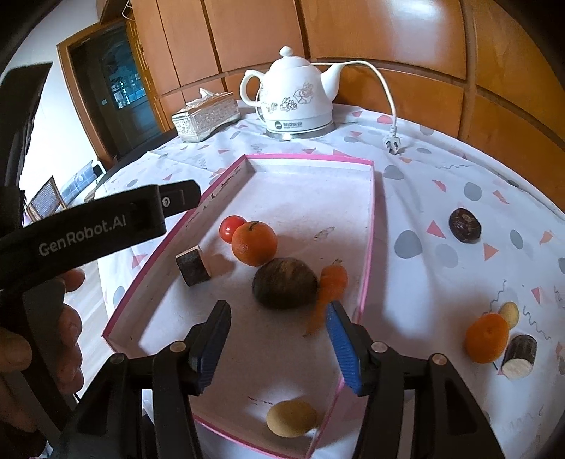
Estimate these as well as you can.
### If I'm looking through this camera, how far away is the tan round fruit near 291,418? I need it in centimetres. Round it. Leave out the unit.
9

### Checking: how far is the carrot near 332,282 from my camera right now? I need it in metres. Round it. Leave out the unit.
0.15

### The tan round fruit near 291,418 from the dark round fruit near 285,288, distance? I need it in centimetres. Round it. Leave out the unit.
9

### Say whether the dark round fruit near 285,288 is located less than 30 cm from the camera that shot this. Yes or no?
yes

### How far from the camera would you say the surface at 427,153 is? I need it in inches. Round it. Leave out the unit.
12

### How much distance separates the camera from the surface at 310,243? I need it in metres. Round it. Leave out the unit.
0.20

